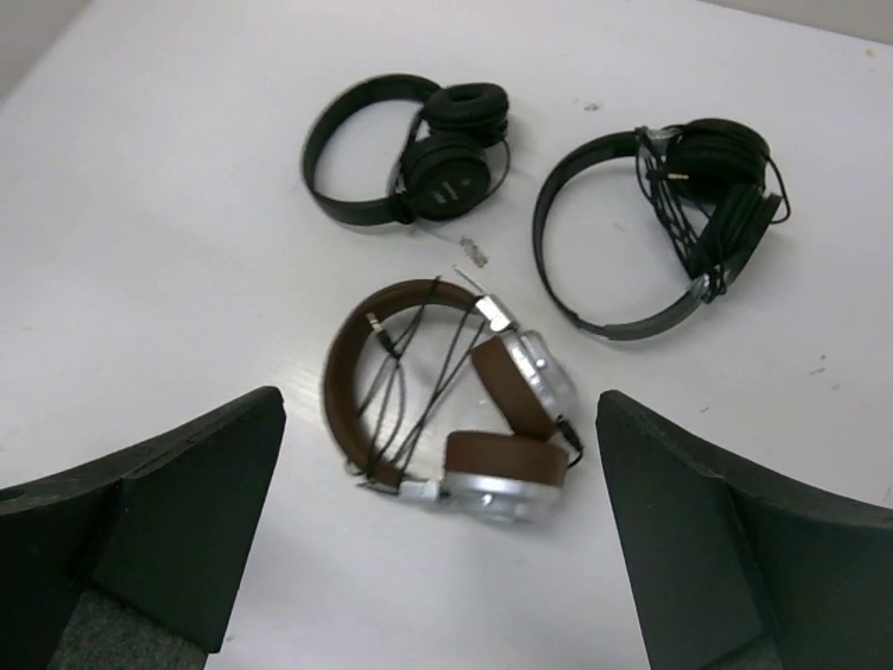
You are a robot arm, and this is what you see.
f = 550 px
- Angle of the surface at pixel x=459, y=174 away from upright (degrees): 12
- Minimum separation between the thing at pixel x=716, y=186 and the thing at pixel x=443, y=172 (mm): 30
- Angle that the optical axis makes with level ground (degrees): 69
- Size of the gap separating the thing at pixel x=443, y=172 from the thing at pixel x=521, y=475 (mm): 66
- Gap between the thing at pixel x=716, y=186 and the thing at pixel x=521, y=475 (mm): 33
